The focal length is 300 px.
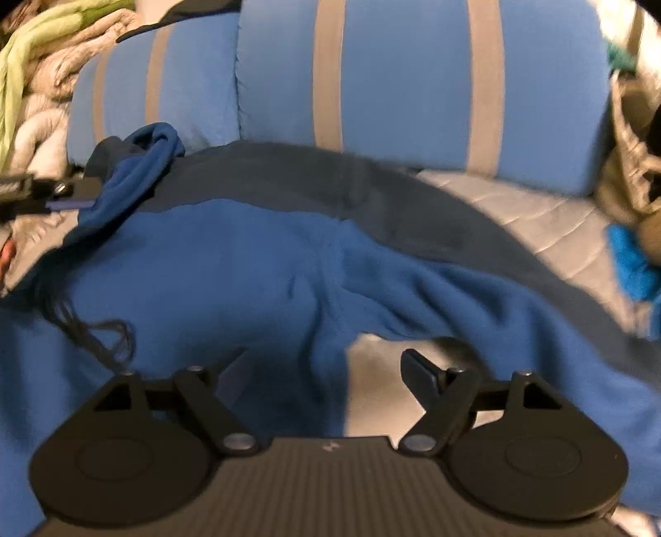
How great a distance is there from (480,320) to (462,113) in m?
0.275

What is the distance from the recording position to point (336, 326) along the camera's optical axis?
0.682 feet

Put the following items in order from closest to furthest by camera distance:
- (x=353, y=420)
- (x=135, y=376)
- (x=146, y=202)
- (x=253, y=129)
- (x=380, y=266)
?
(x=135, y=376), (x=353, y=420), (x=380, y=266), (x=146, y=202), (x=253, y=129)

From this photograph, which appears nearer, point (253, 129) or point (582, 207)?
point (582, 207)

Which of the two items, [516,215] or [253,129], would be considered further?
[253,129]

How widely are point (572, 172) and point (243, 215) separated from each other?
1.367ft

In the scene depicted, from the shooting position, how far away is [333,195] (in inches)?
12.79

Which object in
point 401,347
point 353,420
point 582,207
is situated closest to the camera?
point 353,420

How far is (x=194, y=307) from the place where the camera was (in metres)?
0.240

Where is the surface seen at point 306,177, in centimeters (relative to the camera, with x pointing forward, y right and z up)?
(34.2, -2.5, 11.6)

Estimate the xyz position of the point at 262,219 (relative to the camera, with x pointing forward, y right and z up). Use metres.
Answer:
(0.289, -0.063, 0.056)

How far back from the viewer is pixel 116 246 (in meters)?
0.325

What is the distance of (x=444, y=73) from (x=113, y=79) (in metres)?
0.660

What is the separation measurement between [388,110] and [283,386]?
1.147 feet

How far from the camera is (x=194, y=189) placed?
34.4cm

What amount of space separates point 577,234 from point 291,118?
1.373 feet

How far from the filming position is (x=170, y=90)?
43.6cm

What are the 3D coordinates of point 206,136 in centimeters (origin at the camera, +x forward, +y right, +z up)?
(46.7, -21.4, 24.8)

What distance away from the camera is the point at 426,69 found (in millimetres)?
303

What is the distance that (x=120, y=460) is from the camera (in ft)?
0.137

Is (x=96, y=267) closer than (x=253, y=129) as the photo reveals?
Yes

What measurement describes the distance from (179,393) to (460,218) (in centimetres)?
26.0

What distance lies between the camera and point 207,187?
0.336 metres
